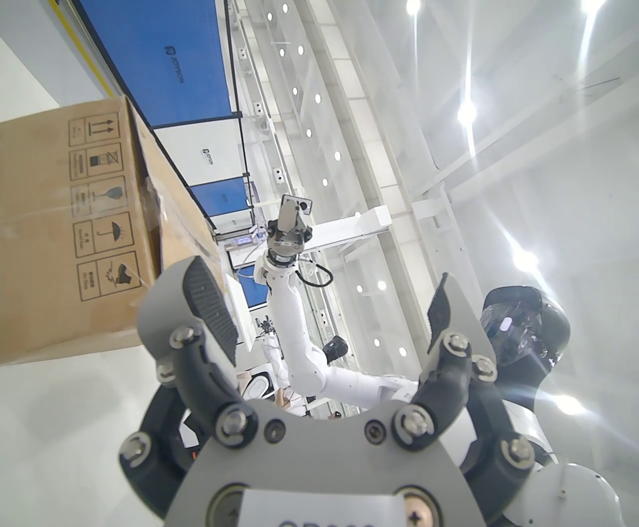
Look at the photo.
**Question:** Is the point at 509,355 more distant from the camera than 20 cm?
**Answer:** Yes

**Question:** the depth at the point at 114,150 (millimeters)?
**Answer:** Close to 226 mm.

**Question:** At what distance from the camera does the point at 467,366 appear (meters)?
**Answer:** Around 0.074 m.

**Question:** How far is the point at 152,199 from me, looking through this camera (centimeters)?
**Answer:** About 23.6 cm from the camera.

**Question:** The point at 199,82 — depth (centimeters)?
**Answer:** That's 228.2 cm.

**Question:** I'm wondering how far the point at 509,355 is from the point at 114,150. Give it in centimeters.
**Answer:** Roughly 71.7 cm.

